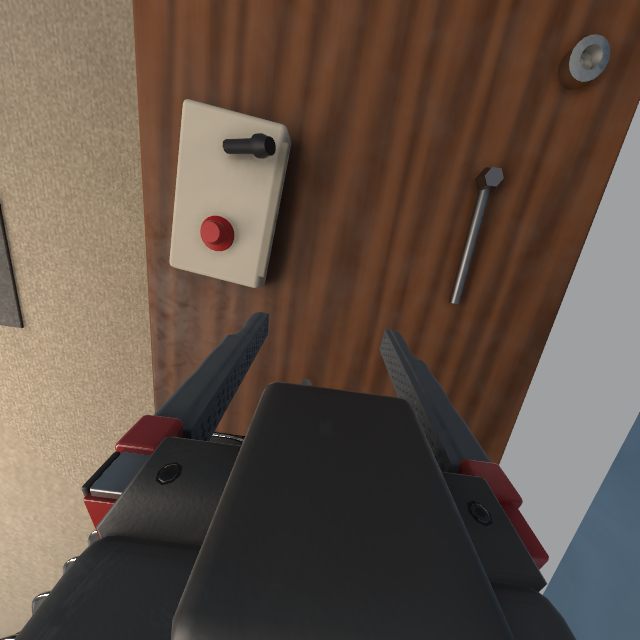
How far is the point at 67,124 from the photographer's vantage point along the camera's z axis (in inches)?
41.27

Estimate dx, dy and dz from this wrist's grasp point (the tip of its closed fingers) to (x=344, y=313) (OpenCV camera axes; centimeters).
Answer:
(3.8, -2.0, 23.7)

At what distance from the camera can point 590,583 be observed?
1.370m

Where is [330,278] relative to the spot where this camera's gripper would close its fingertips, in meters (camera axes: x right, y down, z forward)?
(0.013, -0.077, 0.224)

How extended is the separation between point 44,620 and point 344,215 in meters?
0.399

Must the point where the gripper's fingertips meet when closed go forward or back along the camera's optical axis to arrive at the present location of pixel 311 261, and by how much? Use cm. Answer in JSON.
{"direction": "forward", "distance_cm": 21.8}

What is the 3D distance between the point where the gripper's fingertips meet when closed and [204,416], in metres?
0.100

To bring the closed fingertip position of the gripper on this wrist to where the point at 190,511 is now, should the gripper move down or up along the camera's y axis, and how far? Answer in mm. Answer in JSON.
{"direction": "down", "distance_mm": 28}

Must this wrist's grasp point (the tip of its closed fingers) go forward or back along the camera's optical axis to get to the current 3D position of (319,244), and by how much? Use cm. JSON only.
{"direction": "forward", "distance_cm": 21.1}

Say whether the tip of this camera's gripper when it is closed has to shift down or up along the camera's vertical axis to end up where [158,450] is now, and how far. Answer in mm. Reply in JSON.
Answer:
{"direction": "down", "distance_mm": 22}

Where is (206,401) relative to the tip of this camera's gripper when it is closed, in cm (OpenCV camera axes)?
(-4.4, 2.1, -8.4)

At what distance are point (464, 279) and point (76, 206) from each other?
1.656 meters

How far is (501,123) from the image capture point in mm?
330

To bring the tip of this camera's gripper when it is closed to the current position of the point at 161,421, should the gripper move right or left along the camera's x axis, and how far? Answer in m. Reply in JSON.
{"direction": "left", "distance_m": 0.051}

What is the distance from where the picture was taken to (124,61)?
98.2 centimetres

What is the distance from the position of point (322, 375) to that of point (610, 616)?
230.4 centimetres

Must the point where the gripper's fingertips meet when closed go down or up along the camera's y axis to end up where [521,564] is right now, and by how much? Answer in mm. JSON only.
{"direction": "down", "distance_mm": 37}

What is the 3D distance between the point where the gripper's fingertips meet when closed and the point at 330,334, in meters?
0.248

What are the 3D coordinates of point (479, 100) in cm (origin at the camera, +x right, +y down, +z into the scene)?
(21.9, -30.1, 32.4)

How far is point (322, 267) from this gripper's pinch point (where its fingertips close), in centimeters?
23.9
